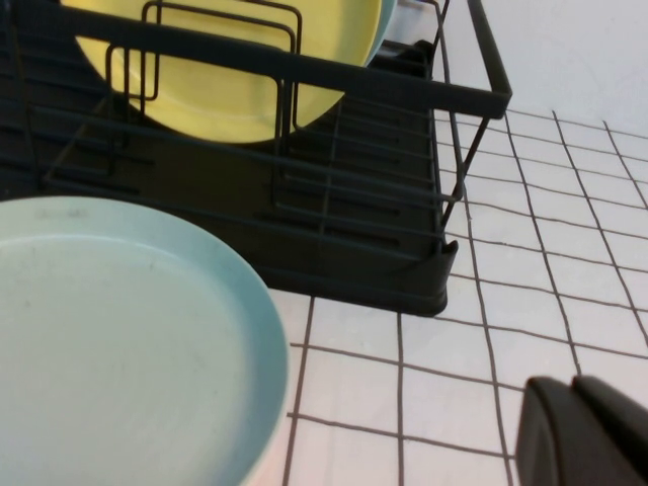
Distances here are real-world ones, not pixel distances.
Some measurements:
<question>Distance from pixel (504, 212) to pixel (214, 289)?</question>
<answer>Roughly 9.4 inches</answer>
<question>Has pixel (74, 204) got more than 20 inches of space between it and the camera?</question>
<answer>No</answer>
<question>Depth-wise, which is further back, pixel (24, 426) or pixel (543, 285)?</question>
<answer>Pixel (543, 285)</answer>
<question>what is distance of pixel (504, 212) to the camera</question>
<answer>Roughly 17.8 inches</answer>
